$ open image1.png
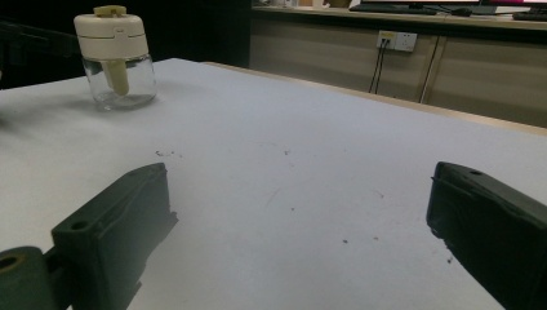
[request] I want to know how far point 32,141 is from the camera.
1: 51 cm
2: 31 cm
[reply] 2
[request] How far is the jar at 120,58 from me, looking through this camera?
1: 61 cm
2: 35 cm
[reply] 2
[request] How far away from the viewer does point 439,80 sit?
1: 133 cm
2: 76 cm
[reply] 1
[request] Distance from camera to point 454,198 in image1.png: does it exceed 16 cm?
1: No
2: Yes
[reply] 1
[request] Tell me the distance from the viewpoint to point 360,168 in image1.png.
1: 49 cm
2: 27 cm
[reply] 2
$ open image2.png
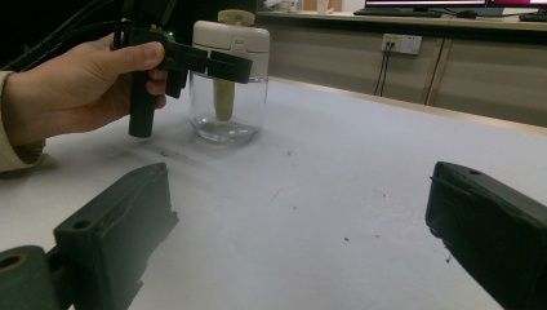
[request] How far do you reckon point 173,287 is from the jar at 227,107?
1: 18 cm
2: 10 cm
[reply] 1
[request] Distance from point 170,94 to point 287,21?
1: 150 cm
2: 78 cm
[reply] 1
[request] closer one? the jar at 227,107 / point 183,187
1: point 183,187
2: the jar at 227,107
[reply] 1
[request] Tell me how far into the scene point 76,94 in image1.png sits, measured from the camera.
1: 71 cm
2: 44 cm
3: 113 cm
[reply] 2
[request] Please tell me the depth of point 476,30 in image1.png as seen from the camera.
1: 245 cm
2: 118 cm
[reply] 2
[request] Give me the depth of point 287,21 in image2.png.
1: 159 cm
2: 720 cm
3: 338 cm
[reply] 1
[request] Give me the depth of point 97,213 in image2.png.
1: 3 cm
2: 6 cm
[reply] 2
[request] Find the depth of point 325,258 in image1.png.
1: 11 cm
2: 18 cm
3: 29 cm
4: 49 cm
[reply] 2
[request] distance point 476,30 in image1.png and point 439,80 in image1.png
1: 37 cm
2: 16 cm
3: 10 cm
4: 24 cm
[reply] 4
